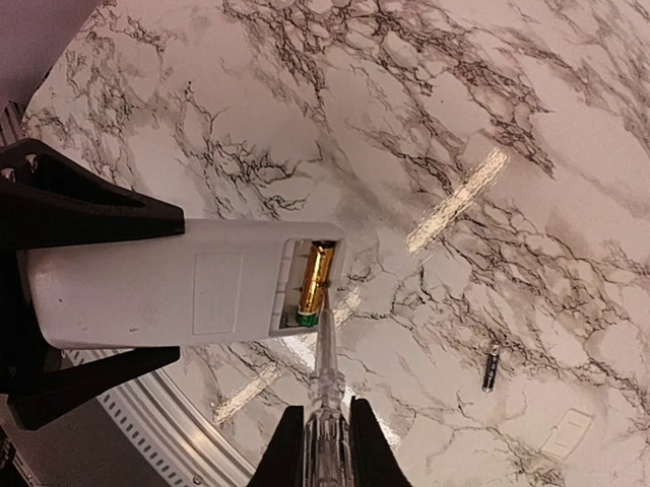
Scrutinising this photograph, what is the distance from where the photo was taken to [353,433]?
0.244 feet

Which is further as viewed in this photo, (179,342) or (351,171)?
(351,171)

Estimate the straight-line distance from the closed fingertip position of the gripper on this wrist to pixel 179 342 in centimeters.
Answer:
6.9

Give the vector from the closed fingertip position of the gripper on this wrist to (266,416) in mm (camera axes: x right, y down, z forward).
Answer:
(-49, 110, 199)

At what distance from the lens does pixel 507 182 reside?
0.245 meters

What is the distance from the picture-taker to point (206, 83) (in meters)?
0.300

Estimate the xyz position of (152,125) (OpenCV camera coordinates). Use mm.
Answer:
(-165, -116, 313)

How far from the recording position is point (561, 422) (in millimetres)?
234

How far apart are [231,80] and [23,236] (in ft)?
0.865

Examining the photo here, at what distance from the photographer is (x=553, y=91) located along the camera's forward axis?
233 mm

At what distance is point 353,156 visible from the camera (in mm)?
272

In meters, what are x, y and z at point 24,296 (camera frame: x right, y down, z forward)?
(-0.128, 0.024, 0.115)

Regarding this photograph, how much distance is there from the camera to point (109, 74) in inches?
12.95

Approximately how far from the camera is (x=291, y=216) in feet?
0.930

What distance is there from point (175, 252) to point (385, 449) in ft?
0.299

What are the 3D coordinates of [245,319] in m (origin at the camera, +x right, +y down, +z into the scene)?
(-0.029, 0.032, 0.140)

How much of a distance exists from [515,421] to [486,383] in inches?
2.22

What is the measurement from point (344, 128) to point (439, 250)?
0.122 meters

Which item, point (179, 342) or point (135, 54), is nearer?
point (179, 342)

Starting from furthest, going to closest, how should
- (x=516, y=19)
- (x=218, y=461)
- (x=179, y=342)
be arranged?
1. (x=218, y=461)
2. (x=516, y=19)
3. (x=179, y=342)

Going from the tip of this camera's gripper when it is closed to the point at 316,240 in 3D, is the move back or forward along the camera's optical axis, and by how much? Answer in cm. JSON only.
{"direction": "forward", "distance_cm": 5.5}

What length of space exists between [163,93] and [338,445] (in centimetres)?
34.8

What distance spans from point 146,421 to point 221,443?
96 mm

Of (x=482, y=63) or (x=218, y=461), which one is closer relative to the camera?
(x=482, y=63)

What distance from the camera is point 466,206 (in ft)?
0.831

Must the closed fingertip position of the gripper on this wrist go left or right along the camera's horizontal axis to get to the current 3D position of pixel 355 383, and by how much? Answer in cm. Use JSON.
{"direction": "right", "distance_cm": 3.0}

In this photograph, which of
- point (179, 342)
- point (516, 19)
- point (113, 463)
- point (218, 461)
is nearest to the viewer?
point (179, 342)
